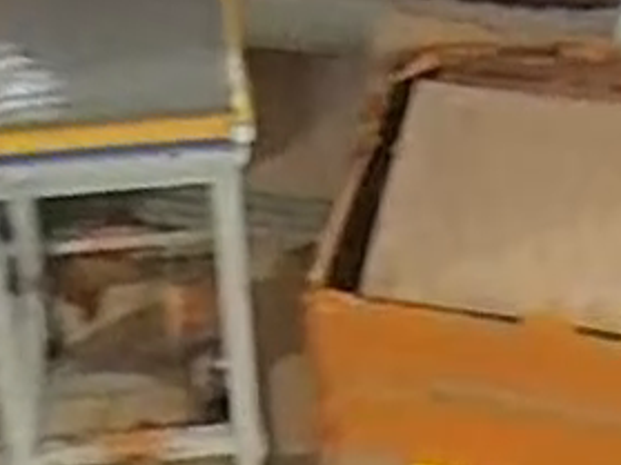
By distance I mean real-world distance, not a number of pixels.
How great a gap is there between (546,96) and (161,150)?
54.2cm

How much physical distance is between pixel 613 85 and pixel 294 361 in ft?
1.614

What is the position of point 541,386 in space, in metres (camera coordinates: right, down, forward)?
(0.198, 0.131, 1.283)

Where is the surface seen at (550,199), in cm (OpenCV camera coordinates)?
(22.7, -3.2, 141.1)

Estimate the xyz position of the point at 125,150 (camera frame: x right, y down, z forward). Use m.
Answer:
(-0.139, -0.062, 1.134)

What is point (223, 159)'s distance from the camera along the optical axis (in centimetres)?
113.8

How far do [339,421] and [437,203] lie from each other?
22.5cm

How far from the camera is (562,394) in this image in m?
1.285

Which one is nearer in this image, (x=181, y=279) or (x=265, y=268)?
(x=181, y=279)

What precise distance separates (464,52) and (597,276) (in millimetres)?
287

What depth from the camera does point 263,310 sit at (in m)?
1.726

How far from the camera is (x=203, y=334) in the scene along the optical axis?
1.591 metres

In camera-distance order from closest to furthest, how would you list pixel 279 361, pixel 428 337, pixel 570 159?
pixel 428 337
pixel 570 159
pixel 279 361

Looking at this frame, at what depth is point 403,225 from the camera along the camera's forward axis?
4.580 feet

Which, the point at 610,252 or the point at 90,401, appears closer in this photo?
the point at 610,252

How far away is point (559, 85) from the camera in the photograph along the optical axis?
60.85 inches

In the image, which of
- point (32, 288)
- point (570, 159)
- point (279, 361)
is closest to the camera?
point (570, 159)

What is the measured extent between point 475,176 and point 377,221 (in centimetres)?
10.7

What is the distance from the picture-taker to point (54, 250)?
1534 mm

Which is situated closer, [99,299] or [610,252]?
[610,252]

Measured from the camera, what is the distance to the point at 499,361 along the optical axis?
1.279 m

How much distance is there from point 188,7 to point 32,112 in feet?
0.852

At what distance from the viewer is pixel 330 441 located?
1.444m
